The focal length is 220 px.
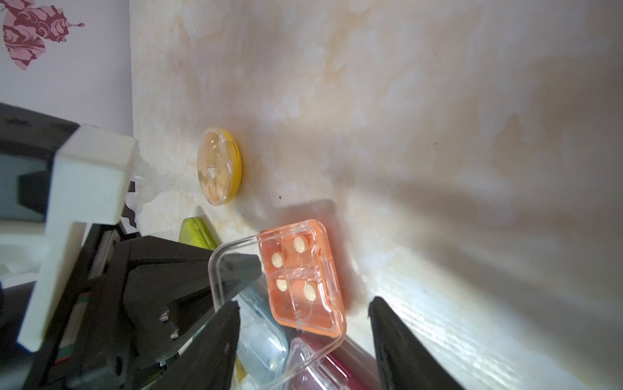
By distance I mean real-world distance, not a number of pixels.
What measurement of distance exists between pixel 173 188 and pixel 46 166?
317 mm

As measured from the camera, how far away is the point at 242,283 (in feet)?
0.534

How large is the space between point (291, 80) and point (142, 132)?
1.582ft

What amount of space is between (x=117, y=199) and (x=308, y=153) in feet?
0.363

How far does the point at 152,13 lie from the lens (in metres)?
0.387

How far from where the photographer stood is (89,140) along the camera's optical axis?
3.45 inches

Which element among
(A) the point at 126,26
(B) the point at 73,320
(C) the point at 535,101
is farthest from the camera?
(A) the point at 126,26

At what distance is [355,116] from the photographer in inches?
5.27

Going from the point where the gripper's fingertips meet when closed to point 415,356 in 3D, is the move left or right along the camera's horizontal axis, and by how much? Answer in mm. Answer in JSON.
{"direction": "right", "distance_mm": 32}

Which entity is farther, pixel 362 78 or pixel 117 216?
pixel 362 78

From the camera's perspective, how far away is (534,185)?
85mm

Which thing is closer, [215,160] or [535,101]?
[535,101]

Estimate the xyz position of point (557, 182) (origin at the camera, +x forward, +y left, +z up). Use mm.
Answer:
(81, -94, 3)

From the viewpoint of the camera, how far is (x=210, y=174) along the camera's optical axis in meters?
0.235

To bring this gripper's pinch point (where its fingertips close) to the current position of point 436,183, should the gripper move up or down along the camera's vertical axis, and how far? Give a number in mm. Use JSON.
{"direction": "up", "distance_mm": 54}

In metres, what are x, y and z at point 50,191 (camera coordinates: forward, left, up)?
(0.081, 0.095, -0.001)

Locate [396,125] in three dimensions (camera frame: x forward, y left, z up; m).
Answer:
(0.118, -0.050, 0.032)

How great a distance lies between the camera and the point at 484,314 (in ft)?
0.320

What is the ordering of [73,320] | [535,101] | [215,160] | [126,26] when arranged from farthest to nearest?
[126,26] → [215,160] → [73,320] → [535,101]

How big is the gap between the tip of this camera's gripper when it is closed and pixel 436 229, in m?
0.074

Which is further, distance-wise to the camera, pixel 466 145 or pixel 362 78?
pixel 362 78

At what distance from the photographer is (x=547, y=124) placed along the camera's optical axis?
3.21 inches

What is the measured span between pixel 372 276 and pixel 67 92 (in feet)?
2.288

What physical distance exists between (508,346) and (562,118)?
0.288 feet

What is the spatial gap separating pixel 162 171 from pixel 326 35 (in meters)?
0.385

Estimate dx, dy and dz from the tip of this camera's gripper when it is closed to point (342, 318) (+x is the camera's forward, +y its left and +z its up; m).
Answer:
(0.043, -0.023, -0.025)

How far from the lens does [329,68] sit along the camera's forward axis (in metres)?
0.144
